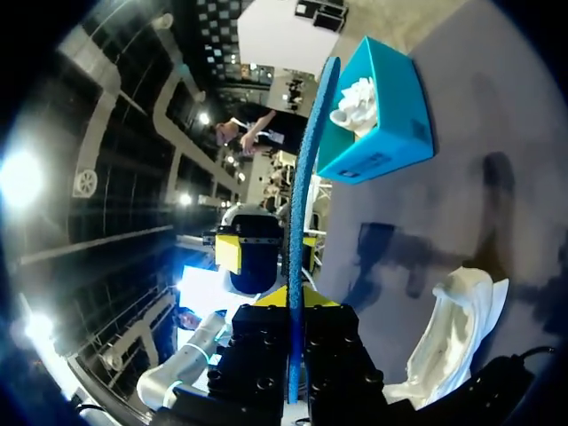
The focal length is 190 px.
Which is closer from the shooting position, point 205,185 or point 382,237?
point 382,237

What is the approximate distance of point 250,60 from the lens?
4.14m

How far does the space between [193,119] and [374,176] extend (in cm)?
687.1

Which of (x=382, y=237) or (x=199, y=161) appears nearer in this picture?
(x=382, y=237)

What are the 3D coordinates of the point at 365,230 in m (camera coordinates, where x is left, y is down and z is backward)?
(-0.200, 0.035, -0.520)

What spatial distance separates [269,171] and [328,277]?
6.85 metres

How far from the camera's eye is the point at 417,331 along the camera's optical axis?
0.25 meters

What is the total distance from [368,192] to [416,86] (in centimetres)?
33.5

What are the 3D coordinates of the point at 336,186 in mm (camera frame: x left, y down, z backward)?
(-174, -136, -789)

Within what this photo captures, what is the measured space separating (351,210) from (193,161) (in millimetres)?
6772

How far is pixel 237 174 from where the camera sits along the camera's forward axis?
7.18 metres

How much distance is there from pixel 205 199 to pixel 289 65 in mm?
5631

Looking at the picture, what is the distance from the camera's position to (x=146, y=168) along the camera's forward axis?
151.76 inches

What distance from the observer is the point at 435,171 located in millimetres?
274

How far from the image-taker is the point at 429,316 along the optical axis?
9.19 inches

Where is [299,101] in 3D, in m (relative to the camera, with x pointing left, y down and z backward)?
(-0.111, -4.312, -5.954)

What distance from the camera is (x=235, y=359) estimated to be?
5.4 centimetres

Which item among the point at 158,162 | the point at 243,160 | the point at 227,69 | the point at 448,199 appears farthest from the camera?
the point at 243,160

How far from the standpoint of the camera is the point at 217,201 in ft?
23.04

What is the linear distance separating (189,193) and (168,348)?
5705mm

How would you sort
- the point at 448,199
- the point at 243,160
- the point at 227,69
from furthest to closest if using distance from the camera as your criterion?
the point at 243,160 > the point at 227,69 > the point at 448,199

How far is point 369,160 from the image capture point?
0.38 m

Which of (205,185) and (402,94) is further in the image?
(205,185)
